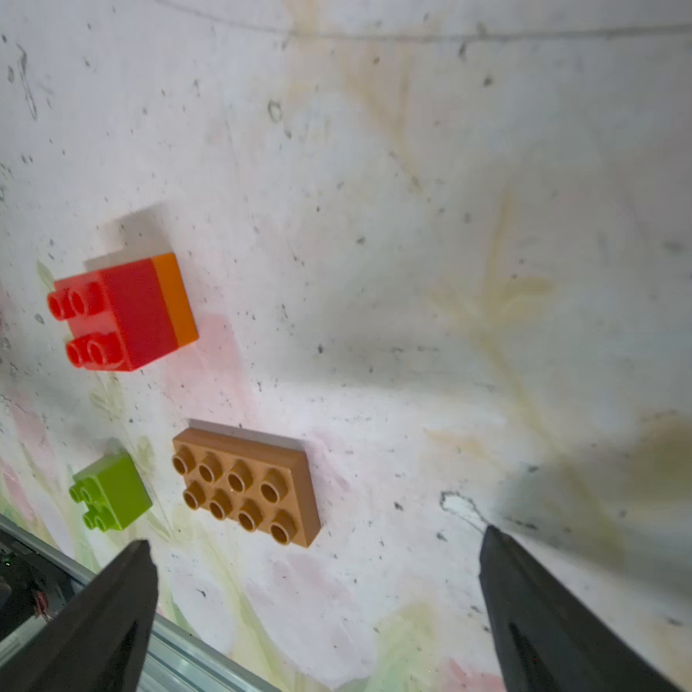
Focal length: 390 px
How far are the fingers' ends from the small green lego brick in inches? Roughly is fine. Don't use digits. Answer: Six inches.
